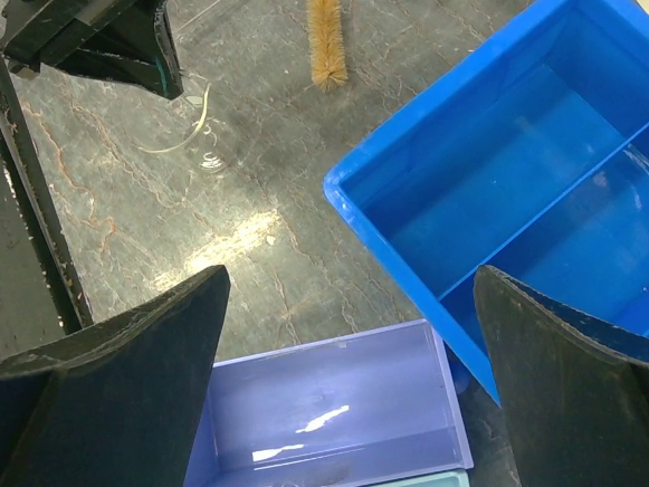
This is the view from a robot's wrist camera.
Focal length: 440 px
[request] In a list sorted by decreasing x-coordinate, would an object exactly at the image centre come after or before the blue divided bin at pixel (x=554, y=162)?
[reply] After
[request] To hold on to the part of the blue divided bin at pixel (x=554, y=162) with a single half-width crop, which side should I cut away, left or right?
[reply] Left
